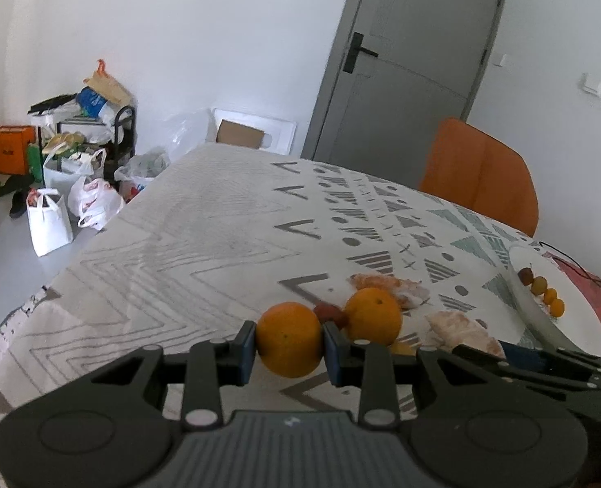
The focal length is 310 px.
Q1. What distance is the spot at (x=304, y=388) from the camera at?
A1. From the lens, the spot at (x=304, y=388) is about 16.5 centimetres away.

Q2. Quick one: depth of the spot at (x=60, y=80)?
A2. The camera is separated from the spot at (x=60, y=80) by 126.5 centimetres.

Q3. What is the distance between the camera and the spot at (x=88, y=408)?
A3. From the lens, the spot at (x=88, y=408) is about 5.0 centimetres away.

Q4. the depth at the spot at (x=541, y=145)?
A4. The distance from the camera to the spot at (x=541, y=145) is 97.6 centimetres.

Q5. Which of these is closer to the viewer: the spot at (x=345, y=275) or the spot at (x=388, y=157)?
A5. For the spot at (x=345, y=275) versus the spot at (x=388, y=157), closer to the camera is the spot at (x=345, y=275).

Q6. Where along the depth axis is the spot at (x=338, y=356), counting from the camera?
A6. The range from the camera to the spot at (x=338, y=356) is 10.5 centimetres.

